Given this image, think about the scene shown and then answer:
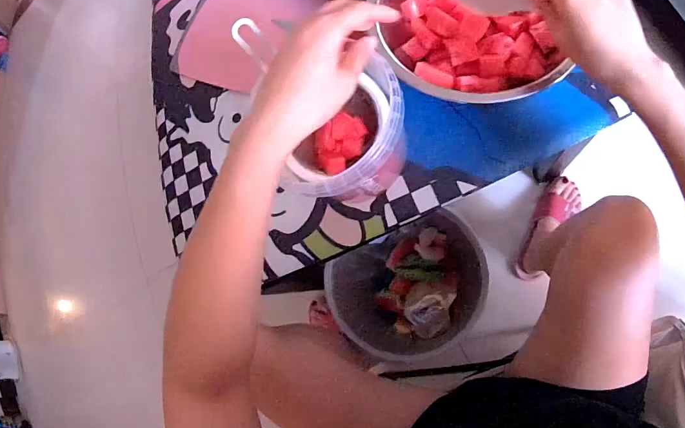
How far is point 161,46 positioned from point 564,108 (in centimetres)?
67.4

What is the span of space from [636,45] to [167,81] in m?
0.663

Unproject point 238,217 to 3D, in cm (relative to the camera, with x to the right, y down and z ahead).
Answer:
(-7.3, 0.4, 27.3)

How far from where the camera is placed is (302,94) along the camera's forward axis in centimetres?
26.7

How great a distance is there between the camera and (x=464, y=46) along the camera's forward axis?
398 mm

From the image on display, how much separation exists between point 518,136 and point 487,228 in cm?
41.6

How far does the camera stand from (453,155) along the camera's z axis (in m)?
0.439

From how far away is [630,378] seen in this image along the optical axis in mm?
385

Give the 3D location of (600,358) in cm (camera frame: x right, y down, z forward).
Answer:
(29.1, 18.5, 37.8)

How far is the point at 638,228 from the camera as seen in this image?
326 millimetres

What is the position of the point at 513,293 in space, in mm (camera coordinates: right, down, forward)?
(353, 178, 779)

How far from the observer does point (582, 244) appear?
1.217 ft

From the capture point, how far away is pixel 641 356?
1.229ft

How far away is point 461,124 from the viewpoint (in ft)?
1.390

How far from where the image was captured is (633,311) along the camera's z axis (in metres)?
0.349
